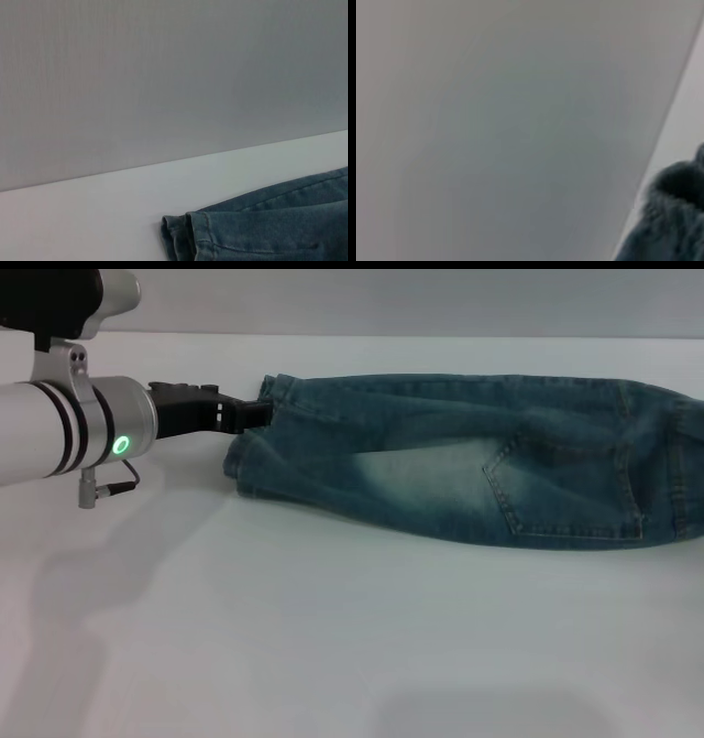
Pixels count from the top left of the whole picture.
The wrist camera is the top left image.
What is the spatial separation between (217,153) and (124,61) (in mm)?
185

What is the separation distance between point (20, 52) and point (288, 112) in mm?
308

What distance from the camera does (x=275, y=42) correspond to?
33.1 centimetres

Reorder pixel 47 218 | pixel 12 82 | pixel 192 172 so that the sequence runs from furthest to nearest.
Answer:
pixel 192 172
pixel 47 218
pixel 12 82

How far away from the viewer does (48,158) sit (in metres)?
0.324

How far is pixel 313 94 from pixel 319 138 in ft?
0.288

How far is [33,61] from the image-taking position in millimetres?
256

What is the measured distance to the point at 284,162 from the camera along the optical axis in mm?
415

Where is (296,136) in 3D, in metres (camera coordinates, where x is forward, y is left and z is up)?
(0.455, -0.171, -0.006)

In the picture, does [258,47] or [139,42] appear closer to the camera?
[139,42]

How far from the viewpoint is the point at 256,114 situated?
39.3 centimetres

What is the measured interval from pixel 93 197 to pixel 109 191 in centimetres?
1.8

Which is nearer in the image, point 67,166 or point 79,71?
point 79,71

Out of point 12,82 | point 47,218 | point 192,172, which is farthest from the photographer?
point 192,172

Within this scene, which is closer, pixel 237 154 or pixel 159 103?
pixel 159 103

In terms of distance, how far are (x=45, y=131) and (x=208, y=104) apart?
164 mm

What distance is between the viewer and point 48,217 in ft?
1.016

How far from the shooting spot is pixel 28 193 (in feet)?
1.080

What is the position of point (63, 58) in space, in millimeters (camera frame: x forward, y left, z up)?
(263, 84, 58)

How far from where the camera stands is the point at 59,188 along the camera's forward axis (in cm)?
33.9

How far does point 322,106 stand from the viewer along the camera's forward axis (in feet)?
1.415

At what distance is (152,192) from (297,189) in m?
0.158

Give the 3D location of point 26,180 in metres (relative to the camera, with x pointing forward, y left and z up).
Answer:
(0.331, 0.142, -0.048)
